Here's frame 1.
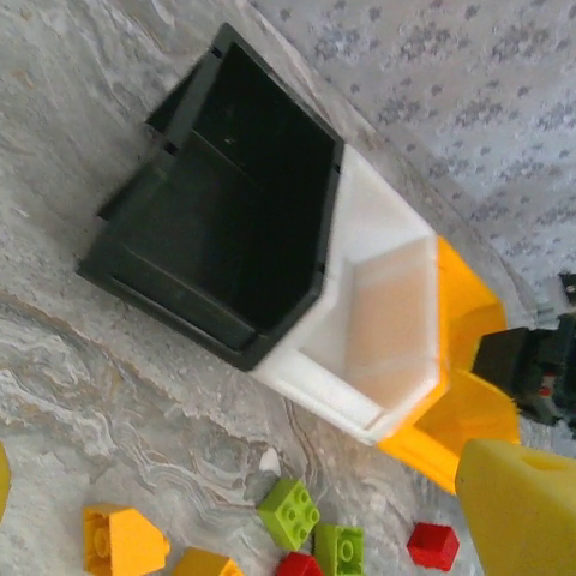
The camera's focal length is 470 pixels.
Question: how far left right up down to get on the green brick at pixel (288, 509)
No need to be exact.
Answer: right 4cm, then down 19cm

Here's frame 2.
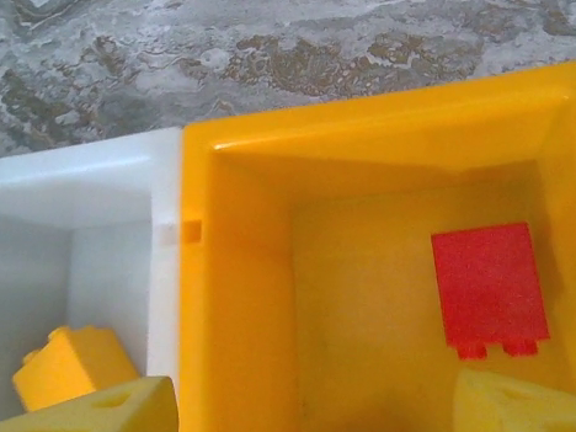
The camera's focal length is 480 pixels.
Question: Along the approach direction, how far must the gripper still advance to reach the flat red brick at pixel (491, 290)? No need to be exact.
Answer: 6cm

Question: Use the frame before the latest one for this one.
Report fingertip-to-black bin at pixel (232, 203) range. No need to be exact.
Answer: 29cm

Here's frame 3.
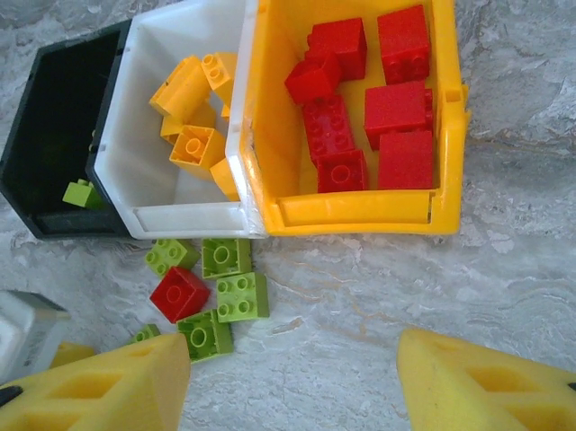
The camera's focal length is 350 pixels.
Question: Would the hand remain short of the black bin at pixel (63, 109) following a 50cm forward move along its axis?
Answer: no

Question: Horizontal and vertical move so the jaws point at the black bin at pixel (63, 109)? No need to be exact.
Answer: left 23cm, then up 2cm

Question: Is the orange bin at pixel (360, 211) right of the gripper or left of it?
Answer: right

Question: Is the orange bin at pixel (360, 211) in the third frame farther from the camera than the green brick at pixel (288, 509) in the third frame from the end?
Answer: no

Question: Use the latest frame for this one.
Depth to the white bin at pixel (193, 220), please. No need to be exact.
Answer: 26cm

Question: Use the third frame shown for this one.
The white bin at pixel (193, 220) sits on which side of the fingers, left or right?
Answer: left

